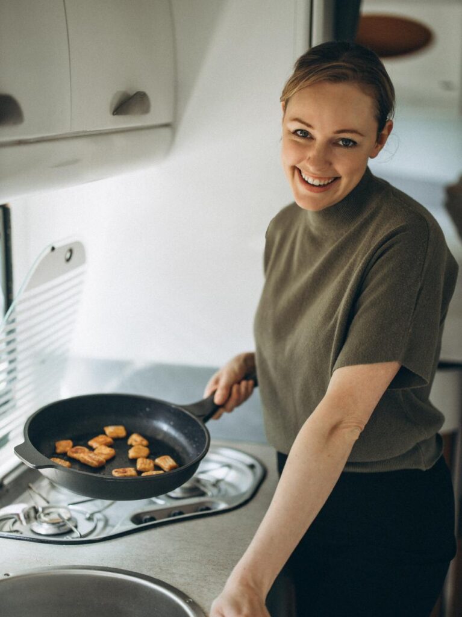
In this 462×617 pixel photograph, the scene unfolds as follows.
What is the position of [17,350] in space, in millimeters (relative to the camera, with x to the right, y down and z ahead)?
(-400, 79, 1290)

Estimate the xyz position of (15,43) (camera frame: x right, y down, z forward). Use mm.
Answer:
(-245, -302, 783)

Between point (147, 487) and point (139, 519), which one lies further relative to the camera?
point (139, 519)

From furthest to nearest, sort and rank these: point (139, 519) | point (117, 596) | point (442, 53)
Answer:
point (442, 53) > point (139, 519) > point (117, 596)

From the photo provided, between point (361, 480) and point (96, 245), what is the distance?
2.72ft

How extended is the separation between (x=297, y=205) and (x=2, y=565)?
77cm

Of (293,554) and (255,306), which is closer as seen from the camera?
(293,554)

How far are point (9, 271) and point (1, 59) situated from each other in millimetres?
797

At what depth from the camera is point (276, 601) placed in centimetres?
111

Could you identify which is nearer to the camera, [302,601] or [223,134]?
[302,601]

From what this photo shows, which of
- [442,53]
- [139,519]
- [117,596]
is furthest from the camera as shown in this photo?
[442,53]

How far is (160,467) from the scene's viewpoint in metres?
1.21

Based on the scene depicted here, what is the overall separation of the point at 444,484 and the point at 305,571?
28 centimetres

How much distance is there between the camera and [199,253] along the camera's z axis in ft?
5.09

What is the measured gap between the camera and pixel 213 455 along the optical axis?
4.98 ft

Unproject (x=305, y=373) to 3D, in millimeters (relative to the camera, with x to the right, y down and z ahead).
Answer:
(117, 103, 1085)

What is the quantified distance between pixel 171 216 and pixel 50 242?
290 mm

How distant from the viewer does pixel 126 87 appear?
3.61 feet

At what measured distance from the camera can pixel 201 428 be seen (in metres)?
1.25

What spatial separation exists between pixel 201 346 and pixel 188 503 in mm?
413

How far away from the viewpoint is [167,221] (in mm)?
1544

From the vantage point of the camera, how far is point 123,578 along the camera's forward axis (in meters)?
1.04

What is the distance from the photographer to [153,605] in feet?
3.36
